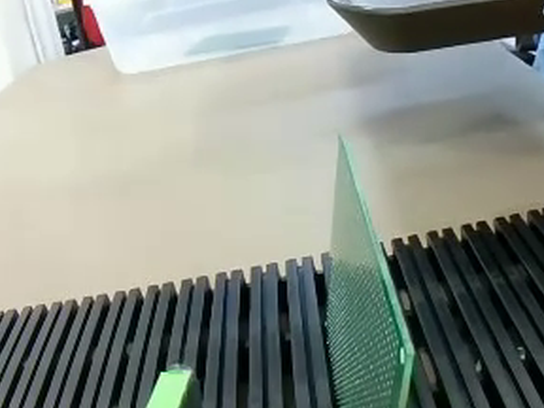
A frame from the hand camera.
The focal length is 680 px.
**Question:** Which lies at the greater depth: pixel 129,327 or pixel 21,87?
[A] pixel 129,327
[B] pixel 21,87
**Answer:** [B] pixel 21,87

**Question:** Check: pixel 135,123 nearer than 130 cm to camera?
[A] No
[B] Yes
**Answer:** [B] Yes

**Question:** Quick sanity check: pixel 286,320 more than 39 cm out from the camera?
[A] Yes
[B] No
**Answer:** [B] No

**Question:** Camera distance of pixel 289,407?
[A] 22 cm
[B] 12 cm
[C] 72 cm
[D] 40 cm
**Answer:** [A] 22 cm

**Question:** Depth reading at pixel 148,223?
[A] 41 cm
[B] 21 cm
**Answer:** [A] 41 cm

